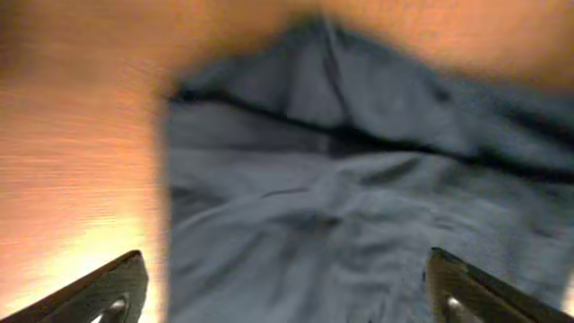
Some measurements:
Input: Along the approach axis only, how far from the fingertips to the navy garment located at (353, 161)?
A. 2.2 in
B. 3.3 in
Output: B
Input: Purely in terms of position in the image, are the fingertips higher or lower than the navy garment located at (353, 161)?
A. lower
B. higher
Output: A
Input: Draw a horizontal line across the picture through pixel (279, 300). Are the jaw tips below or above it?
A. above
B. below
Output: A
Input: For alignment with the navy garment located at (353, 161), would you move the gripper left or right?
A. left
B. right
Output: B
